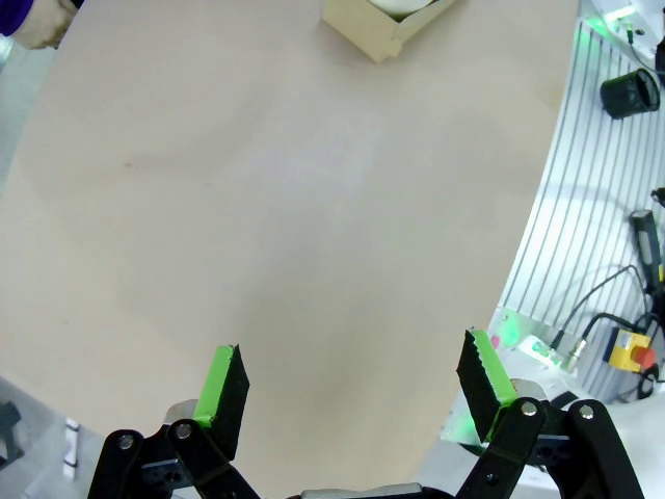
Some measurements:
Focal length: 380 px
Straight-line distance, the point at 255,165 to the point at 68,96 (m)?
about 0.25 m
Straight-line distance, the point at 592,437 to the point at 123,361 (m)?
about 0.43 m
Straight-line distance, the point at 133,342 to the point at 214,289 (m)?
about 0.11 m
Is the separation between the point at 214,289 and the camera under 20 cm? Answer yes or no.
no
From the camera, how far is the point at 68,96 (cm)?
about 33 cm
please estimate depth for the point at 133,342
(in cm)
about 37 cm
